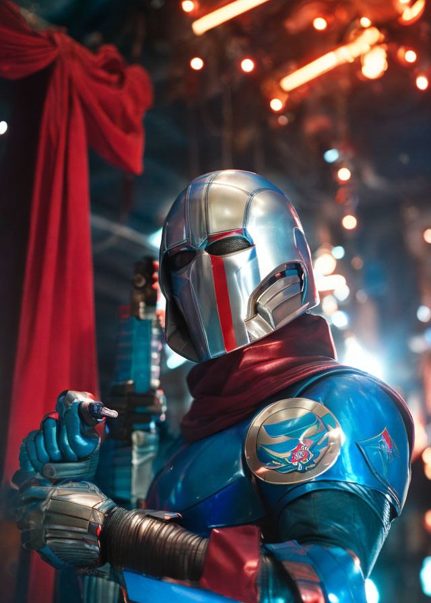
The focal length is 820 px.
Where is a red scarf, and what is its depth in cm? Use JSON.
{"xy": [255, 374], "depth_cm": 126.5}
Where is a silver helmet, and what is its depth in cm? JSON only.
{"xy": [232, 264], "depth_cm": 128.9}
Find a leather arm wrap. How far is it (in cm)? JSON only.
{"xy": [151, 546], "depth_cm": 106.3}
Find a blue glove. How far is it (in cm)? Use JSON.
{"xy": [60, 445], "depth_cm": 113.4}
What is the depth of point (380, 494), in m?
1.096
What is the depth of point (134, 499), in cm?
142.8
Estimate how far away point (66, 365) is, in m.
1.540
